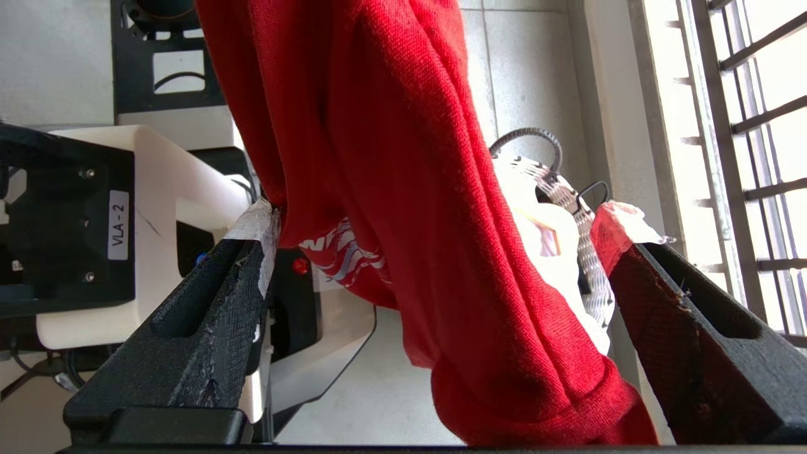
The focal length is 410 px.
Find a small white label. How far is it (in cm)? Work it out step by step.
Location: (118, 197)
Edges: (117, 260), (119, 191)
Span in pixels = √((119 − 117)² + (260 − 191)²) = 69 px
Physical span ≈ 4.1 cm
Distance = focal length × physical span / span in pixels = 410 × 4.1 / 69 = 24.4 cm
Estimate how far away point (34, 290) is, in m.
0.204
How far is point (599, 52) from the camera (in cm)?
102.2
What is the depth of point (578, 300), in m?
0.651
